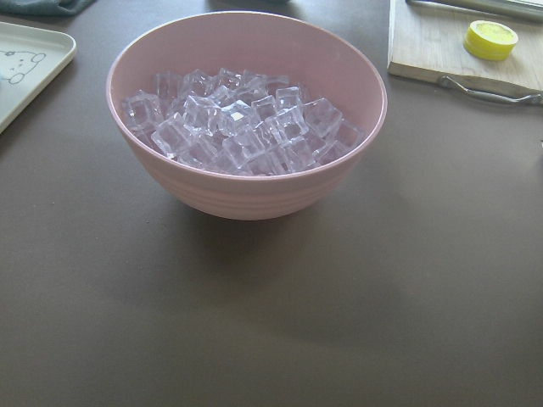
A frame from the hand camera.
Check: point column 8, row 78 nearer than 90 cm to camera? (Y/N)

Y

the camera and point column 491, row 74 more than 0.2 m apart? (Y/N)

Y

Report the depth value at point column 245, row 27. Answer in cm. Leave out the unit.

33.7

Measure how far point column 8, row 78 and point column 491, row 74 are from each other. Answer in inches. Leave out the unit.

20.9

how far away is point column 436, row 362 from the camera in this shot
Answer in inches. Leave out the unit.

10.9

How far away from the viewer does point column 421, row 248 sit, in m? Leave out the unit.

0.330

